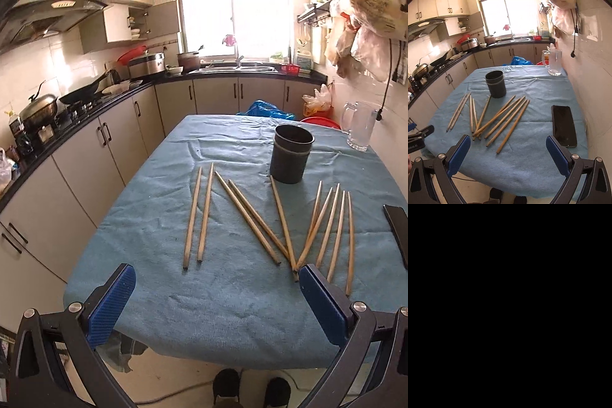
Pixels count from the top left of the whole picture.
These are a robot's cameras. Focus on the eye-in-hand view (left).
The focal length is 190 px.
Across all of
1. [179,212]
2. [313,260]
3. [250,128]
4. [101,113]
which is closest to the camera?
[313,260]

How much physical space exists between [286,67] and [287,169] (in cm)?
142.9

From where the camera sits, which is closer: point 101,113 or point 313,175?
point 313,175

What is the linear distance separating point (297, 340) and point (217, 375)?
714 mm

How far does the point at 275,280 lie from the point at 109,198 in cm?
117.9

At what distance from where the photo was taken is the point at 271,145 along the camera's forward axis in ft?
1.601

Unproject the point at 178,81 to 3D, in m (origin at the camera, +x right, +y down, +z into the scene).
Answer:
(-0.234, -1.037, 1.390)

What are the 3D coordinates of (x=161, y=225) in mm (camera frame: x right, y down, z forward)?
(-74, 38, 327)

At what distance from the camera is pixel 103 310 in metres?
0.072

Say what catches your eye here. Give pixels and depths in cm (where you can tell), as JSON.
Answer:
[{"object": "dark round holder", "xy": [292, 154], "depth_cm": 32.2}, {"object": "blue cloth", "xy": [219, 314], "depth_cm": 21.1}, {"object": "black phone", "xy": [404, 240]}]

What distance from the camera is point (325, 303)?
0.228ft

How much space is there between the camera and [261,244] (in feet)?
0.927

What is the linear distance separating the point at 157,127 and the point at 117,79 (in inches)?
26.94

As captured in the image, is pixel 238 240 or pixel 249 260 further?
pixel 238 240

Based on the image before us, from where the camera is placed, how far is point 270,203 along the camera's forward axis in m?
0.341

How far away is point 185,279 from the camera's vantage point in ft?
0.832

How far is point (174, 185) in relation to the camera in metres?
0.403

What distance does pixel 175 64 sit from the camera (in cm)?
168.6
